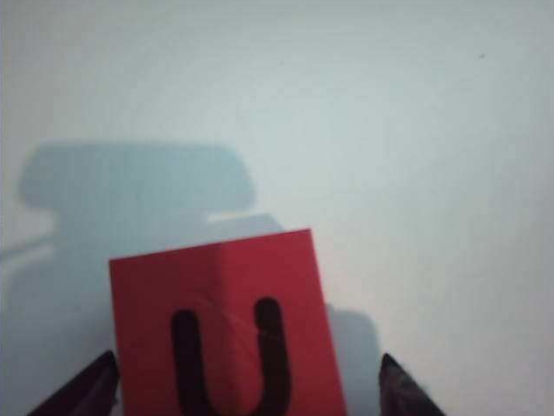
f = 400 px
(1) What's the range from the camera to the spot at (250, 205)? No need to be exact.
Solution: 0.15 metres.
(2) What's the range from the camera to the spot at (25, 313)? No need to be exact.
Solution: 0.14 metres.
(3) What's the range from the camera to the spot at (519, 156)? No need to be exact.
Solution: 0.16 metres.
